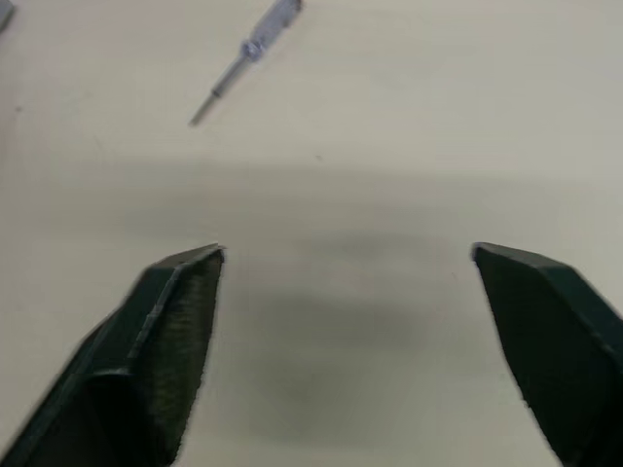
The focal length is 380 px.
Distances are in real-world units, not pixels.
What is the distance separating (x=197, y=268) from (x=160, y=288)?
0.013 metres

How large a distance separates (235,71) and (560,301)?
0.205 metres

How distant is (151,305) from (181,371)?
0.048 ft

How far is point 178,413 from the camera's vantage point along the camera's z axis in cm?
6.9

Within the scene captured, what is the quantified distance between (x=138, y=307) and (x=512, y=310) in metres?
0.074

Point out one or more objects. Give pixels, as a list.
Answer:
- small screwdriver (248, 50)

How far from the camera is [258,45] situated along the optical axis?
0.227m

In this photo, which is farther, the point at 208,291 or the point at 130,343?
the point at 208,291

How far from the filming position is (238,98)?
208 mm

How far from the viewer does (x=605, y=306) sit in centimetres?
6.4

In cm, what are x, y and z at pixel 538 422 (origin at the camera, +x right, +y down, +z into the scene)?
(4.4, 3.7, 7.3)

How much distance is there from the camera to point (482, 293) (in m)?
0.093

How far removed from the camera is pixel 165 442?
65 millimetres

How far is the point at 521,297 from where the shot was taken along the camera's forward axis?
78 millimetres

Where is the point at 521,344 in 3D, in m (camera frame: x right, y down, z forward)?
(0.043, 0.023, 0.079)

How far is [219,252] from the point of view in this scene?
9.7 centimetres
